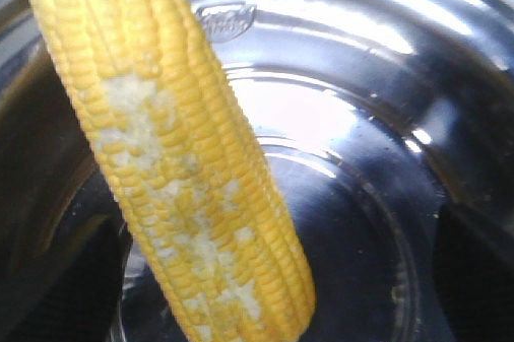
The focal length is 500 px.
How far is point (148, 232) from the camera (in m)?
0.161
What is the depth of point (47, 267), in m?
0.091
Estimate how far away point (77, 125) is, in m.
0.201
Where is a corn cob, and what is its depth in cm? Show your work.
Location: (180, 157)
Edge pixels: (94, 153), (231, 88)
Size in pixels = √((231 − 94)² + (153 − 88)²) = 152 px
Real size ≈ 4.8 cm
Depth = focal length × real size ÷ size in pixels = 500 × 4.8 ÷ 152 = 15.8 cm
